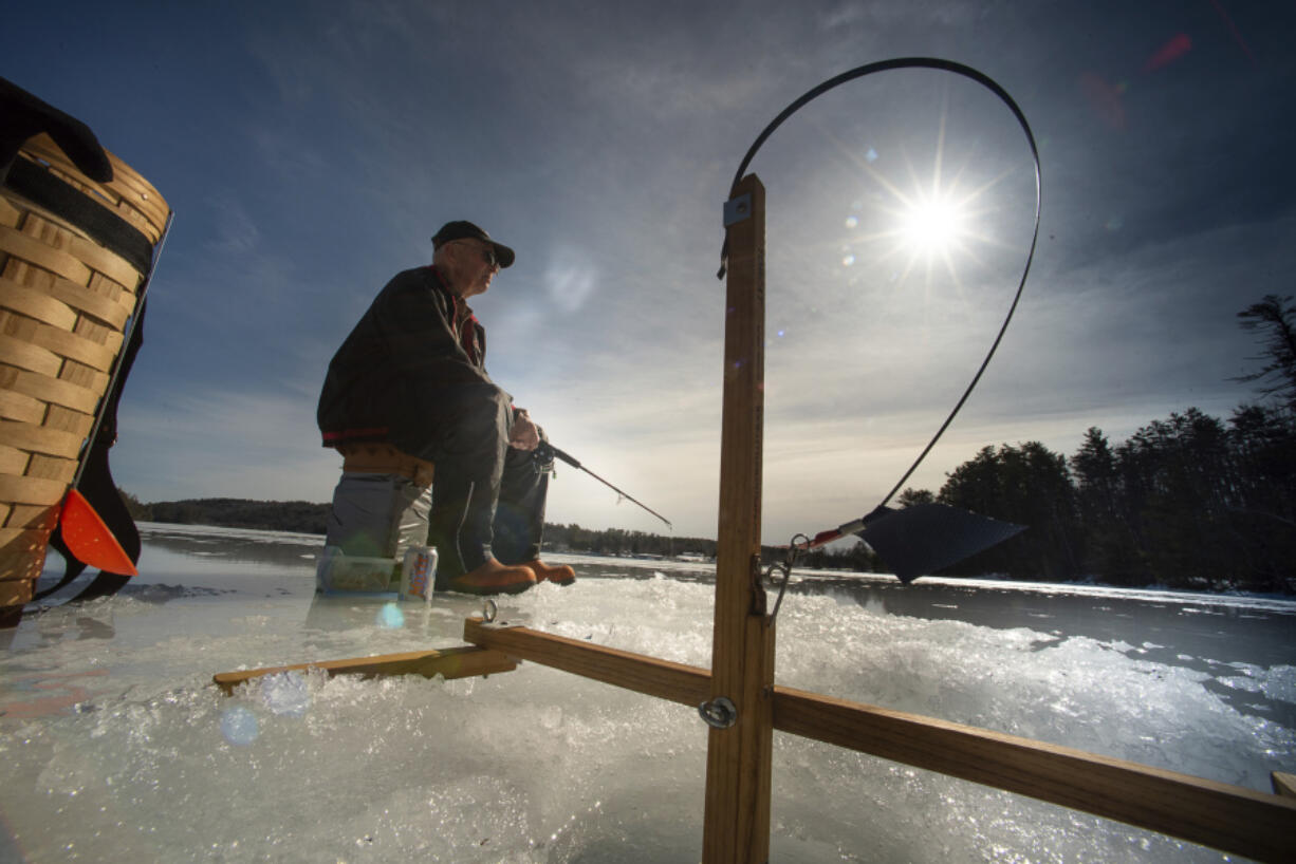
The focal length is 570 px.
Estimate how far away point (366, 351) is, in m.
1.806
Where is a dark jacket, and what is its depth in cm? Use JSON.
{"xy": [402, 363], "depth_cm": 177.3}
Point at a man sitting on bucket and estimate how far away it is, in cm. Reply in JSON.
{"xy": [447, 416], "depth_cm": 179.1}
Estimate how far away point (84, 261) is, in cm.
110.4
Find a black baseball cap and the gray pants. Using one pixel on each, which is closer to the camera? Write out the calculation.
Black baseball cap: pixel (470, 235), depth ~ 200.8 cm
Gray pants: pixel (480, 484), depth ~ 178.3 cm
Comparison: 178.3 < 200.8
Closer: gray pants
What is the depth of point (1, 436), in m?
1.018
